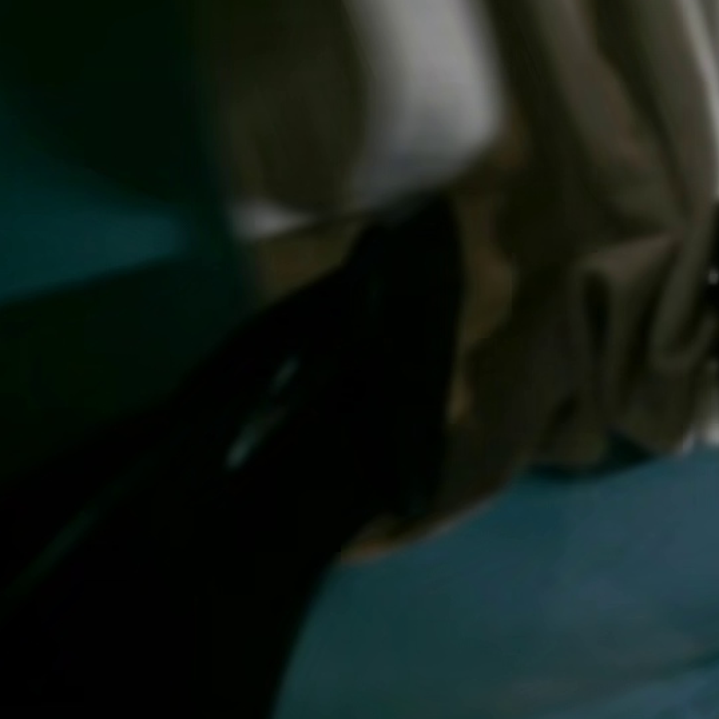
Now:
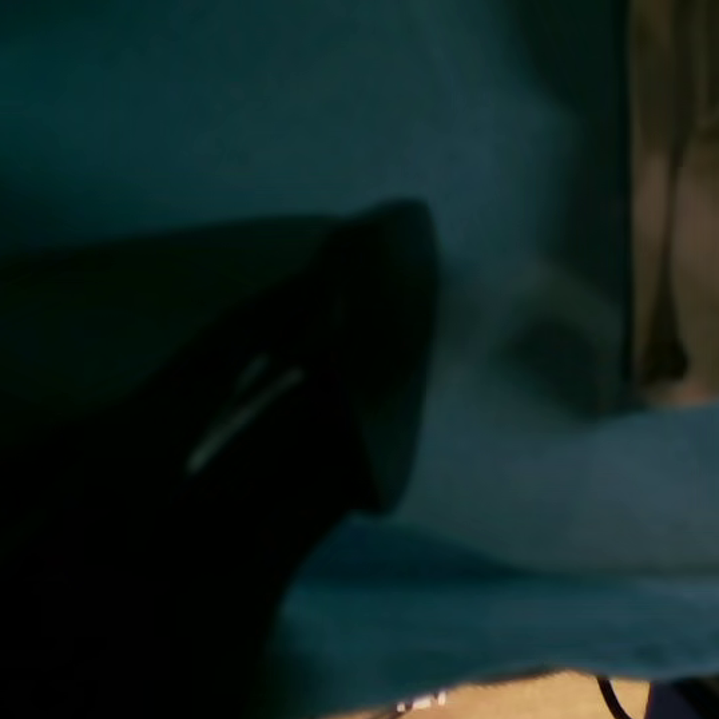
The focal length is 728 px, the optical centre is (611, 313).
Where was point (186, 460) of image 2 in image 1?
on the gripper
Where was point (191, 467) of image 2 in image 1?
on the gripper
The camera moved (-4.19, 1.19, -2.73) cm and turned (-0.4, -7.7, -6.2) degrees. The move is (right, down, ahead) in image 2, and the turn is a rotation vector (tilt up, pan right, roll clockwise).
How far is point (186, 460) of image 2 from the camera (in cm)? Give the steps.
Match in image 1: it moves with the camera, so can't triangulate
Depth by eye ≈ 6.2 cm
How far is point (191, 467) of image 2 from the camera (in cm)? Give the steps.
Match in image 1: it moves with the camera, so can't triangulate
Depth by eye ≈ 6.2 cm
